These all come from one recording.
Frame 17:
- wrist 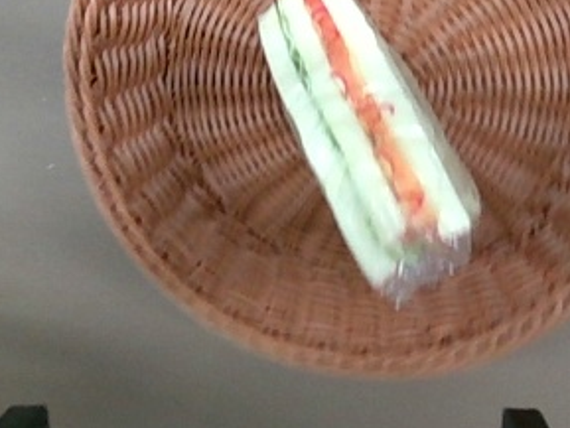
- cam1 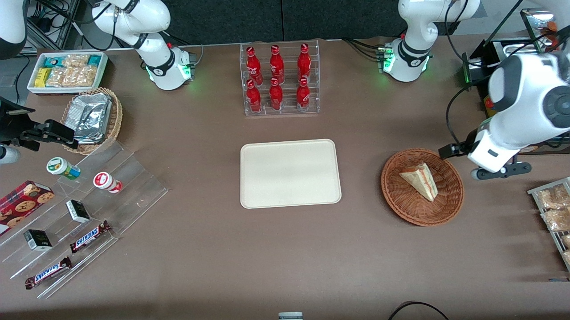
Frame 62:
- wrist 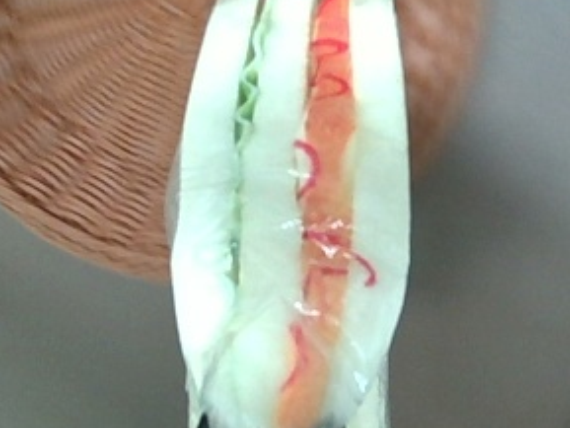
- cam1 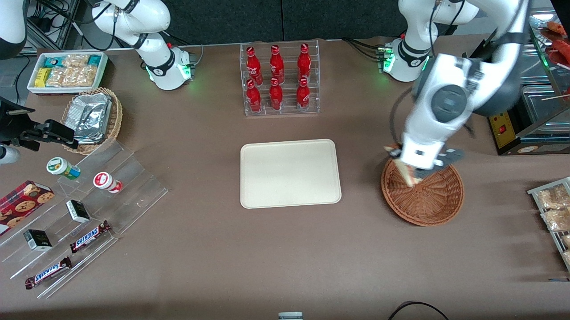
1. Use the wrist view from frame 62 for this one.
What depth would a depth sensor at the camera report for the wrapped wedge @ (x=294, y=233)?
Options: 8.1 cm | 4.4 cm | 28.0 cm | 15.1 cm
15.1 cm
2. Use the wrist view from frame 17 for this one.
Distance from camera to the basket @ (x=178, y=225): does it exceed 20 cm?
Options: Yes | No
Yes
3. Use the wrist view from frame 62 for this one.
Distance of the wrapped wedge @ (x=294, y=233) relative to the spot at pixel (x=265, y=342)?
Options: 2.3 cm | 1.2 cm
2.3 cm
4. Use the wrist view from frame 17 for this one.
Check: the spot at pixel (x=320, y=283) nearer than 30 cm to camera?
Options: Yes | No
No
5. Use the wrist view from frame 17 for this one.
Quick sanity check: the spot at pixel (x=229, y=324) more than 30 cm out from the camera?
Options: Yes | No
Yes
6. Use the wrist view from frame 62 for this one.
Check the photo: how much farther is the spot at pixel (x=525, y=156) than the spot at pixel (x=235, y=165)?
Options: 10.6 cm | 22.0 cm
22.0 cm
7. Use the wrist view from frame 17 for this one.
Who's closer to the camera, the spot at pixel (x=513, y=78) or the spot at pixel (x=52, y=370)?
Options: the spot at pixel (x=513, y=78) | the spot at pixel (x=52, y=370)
the spot at pixel (x=513, y=78)
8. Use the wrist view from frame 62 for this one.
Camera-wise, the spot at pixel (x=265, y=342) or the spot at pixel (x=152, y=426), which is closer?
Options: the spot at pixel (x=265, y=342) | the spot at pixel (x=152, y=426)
the spot at pixel (x=265, y=342)
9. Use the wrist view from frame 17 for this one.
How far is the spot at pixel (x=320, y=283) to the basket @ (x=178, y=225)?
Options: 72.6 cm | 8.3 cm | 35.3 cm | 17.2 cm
8.3 cm
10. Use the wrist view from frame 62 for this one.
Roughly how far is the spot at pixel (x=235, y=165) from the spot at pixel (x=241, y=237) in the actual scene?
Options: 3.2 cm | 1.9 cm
1.9 cm
